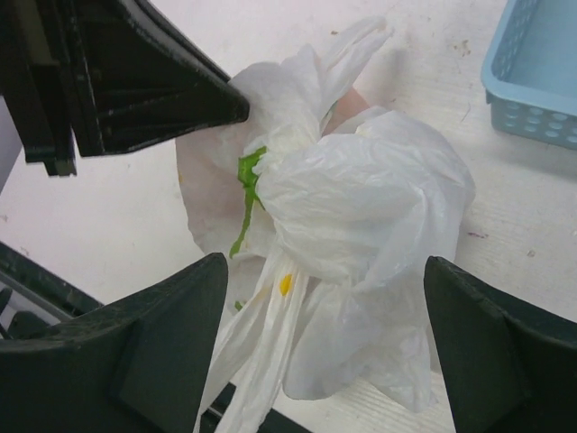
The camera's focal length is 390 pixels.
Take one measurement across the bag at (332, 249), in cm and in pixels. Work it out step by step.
Actual span ≈ 18.6 cm
Opposite edges: (314, 51), (345, 385)
Apparent span = sqrt((345 - 314)^2 + (385 - 51)^2) = 335 px
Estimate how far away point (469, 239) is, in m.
0.306
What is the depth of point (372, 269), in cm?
17.3
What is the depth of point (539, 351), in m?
0.068
